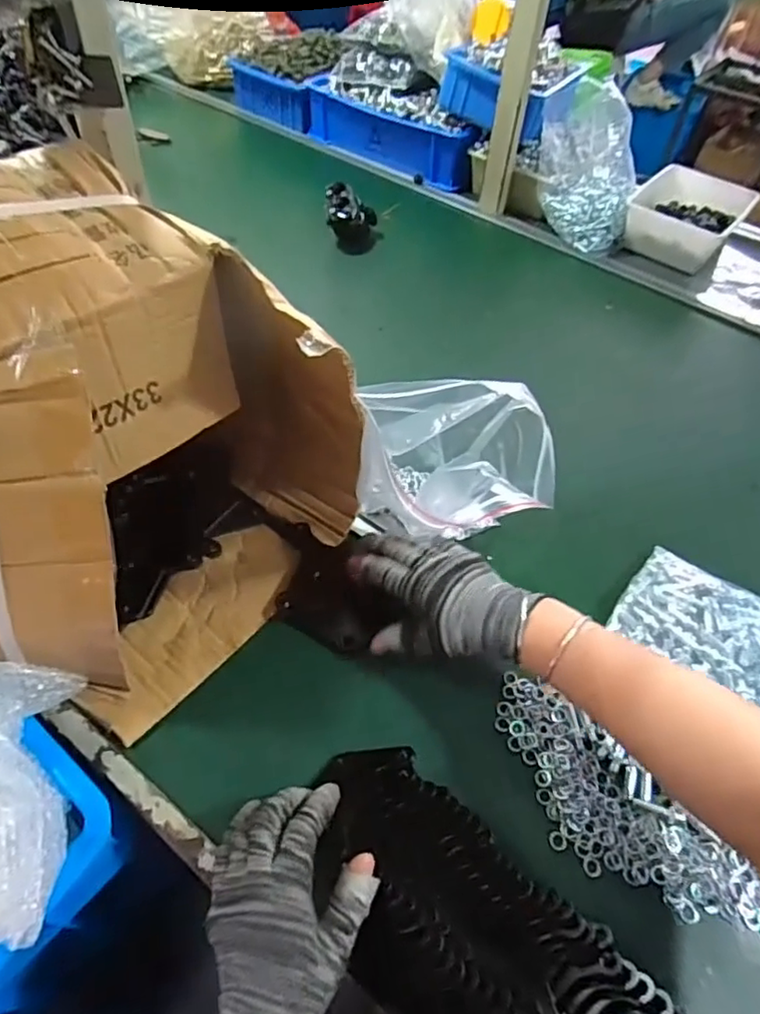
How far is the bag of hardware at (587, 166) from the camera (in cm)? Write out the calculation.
Opposite edges: (587, 76), (586, 254)
Actual span ≈ 28.1 cm
Span in pixels = √((587 − 586)² + (254 − 76)²) = 178 px
Focal length ≈ 610 px
Distance from the camera = focal length × actual span ÷ span in pixels = 610 × 28.1 ÷ 178 = 96.3 cm
